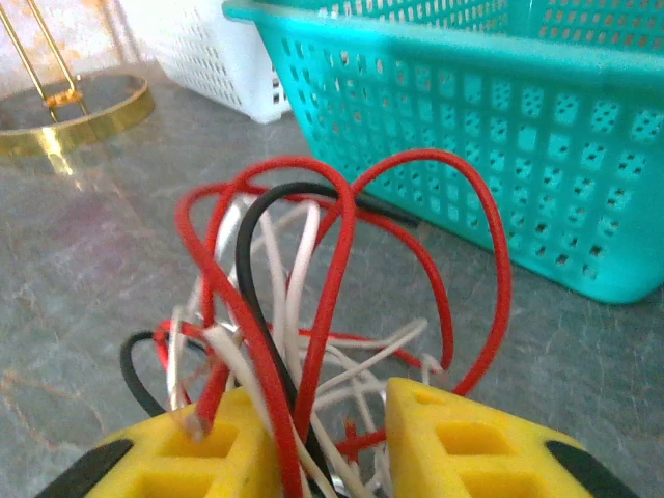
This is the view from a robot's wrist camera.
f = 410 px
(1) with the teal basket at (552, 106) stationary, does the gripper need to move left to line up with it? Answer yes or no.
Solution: No.
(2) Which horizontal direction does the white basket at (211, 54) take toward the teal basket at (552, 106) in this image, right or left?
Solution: Right.
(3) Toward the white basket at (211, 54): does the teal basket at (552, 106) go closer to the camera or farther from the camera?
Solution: Farther.
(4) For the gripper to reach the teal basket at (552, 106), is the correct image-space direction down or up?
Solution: Up.
